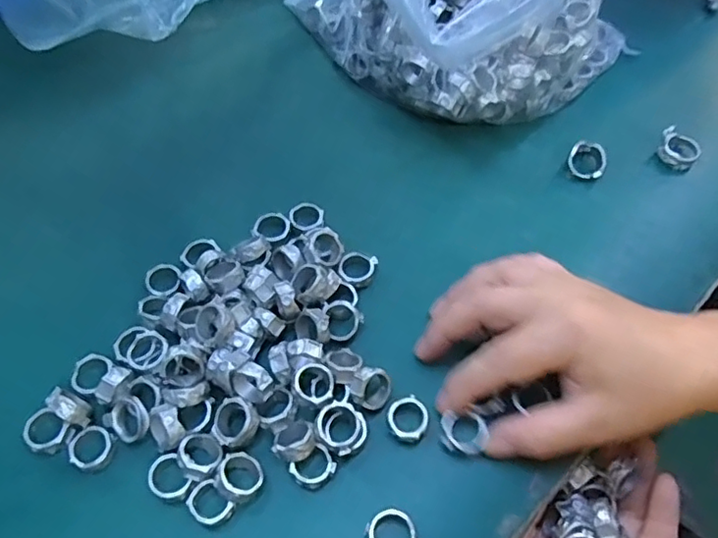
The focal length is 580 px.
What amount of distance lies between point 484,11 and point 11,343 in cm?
32.4

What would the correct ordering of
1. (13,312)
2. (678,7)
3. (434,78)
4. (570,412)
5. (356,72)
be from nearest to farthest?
(570,412) < (13,312) < (434,78) < (356,72) < (678,7)

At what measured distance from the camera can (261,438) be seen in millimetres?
292

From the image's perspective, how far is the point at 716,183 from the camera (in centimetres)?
39.0

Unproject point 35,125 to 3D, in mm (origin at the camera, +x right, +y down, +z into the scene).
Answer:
(-232, -103, 413)

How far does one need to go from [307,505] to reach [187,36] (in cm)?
38.5

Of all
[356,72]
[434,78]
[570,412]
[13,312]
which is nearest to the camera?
[570,412]

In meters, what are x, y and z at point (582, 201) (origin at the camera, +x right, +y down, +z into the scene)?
(0.149, -0.045, 0.384)

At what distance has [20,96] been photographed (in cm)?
43.2

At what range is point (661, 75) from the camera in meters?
0.450

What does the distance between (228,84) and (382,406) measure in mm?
286

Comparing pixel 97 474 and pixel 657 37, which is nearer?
pixel 97 474

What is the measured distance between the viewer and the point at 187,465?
272 mm

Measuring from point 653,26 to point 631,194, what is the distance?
19.2 centimetres

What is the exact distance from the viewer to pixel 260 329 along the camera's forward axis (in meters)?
0.312

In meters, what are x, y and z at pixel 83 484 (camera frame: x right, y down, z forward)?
(-0.134, 0.105, 0.280)

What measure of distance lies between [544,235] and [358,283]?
0.414 feet

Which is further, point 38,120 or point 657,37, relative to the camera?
point 657,37

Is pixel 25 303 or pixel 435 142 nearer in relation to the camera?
pixel 25 303

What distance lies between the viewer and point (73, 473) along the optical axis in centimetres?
28.3

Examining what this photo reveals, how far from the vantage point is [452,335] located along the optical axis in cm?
29.9

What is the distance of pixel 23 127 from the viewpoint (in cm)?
41.2

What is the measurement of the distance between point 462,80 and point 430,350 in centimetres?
18.1
